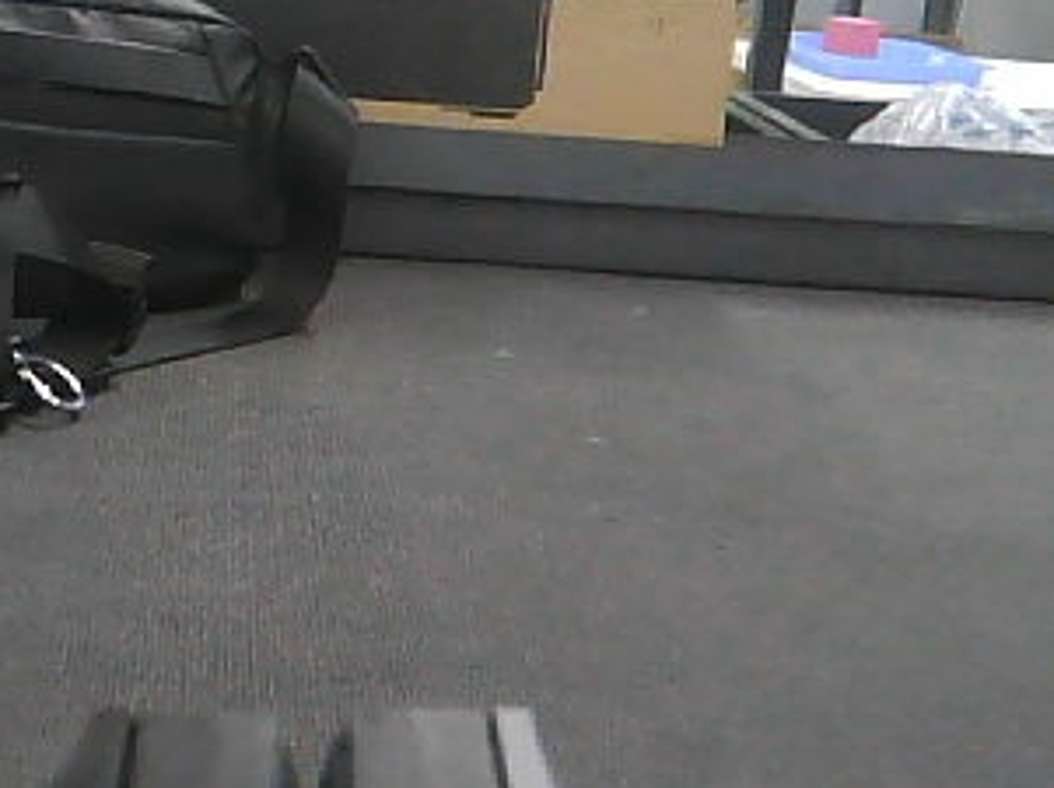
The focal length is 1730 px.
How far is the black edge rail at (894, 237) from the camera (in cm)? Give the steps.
Actual size: about 7.8 cm
Edges: (892, 291), (898, 151)
Apparent size = sqrt((898 - 892)^2 + (291 - 151)^2) = 140 px
Distance = focal length * actual size / apparent size = 1730 * 7.8 / 140 = 96.4 cm
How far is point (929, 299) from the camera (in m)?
0.951
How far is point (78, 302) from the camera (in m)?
0.721
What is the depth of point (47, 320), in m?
0.714
